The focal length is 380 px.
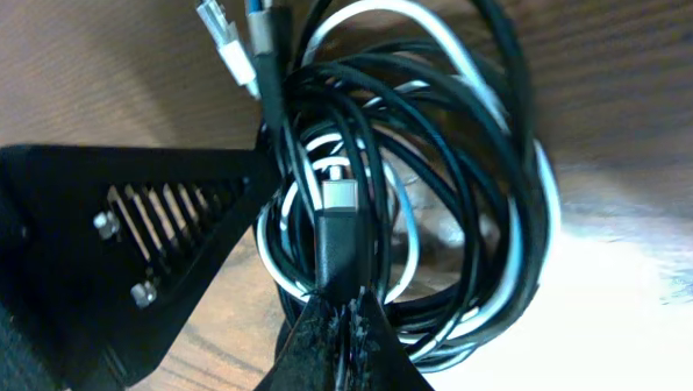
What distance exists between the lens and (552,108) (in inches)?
4.23

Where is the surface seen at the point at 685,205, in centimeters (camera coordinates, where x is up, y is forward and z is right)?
(-0.2, 9.9, 8.6)

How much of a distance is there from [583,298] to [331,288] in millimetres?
80

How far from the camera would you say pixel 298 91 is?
0.418 ft

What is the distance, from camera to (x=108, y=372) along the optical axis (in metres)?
0.09

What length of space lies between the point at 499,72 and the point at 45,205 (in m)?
0.12

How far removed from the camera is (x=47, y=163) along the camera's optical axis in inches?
3.12

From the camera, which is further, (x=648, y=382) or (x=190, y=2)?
(x=190, y=2)

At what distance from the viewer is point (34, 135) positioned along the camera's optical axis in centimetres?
27.1

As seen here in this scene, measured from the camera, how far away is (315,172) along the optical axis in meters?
0.14

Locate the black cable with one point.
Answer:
[334,248]

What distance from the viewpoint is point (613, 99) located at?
0.328 ft

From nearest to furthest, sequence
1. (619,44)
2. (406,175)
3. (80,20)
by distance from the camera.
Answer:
(619,44) < (406,175) < (80,20)

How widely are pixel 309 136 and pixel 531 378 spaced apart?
11.2 cm

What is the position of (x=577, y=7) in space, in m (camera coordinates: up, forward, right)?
(0.049, 0.099, 0.060)

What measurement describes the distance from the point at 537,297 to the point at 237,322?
0.484ft

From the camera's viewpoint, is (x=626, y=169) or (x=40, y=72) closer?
(x=626, y=169)

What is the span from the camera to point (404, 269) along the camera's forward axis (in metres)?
0.14
